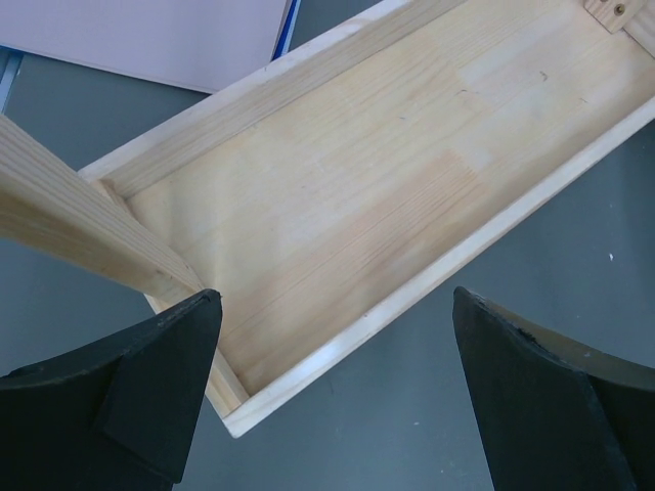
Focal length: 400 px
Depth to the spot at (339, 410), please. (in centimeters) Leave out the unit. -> 32
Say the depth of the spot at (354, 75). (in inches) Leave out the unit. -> 16
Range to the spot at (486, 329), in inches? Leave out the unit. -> 5
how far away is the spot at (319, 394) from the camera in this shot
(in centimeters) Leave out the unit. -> 33
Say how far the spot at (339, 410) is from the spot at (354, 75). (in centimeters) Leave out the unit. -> 32
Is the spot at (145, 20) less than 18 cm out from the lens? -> no
